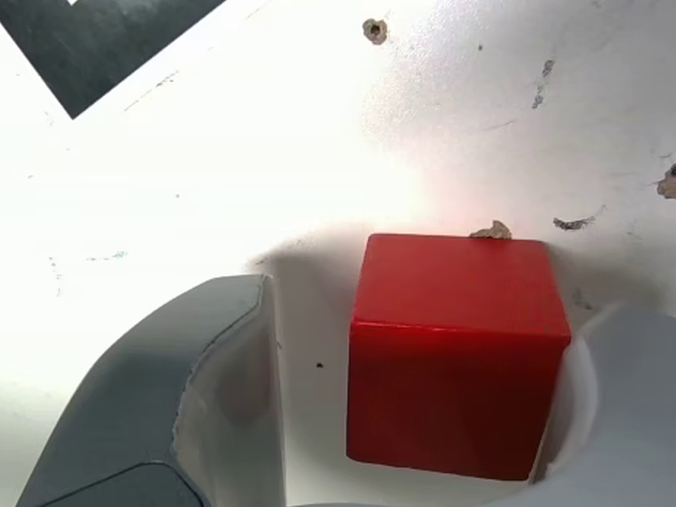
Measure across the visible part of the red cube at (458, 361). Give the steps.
True span ≈ 5.4 cm
Edge pixels: (450, 473), (467, 238)
Apparent span = √((467 − 450)² + (473 − 238)²) = 236 px
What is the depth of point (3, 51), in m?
0.14
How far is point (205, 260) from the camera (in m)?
0.16
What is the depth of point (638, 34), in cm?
10.6
